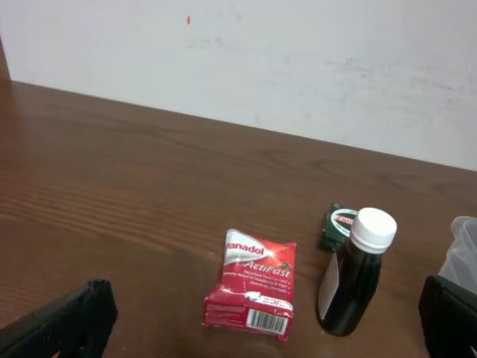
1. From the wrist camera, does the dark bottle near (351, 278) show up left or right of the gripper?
right
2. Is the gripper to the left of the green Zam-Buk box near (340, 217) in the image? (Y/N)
Y
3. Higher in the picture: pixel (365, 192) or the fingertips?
pixel (365, 192)
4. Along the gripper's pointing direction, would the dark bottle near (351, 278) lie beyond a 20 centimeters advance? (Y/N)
N
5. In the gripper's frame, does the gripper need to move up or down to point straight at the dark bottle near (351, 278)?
down
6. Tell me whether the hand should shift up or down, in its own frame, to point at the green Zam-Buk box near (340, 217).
down
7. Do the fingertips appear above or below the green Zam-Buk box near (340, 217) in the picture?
below
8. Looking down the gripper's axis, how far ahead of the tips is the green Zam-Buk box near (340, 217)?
~247 millimeters
